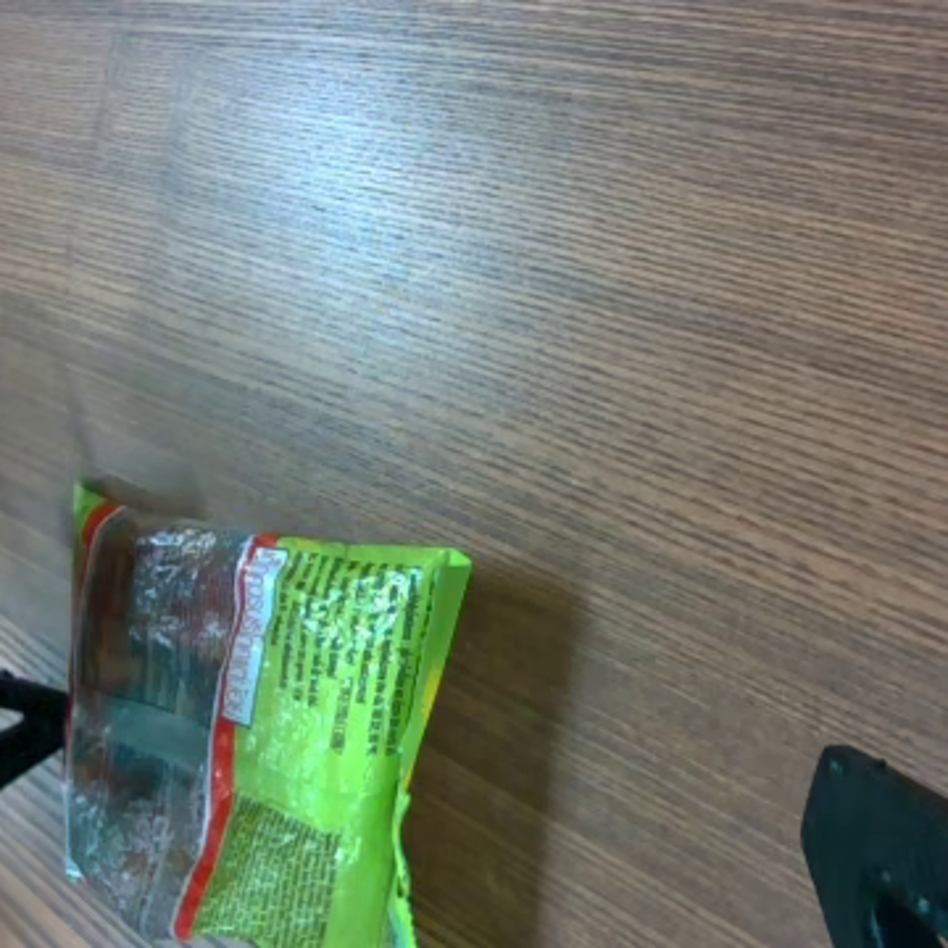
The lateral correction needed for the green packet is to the left.
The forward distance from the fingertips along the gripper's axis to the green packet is 13cm.
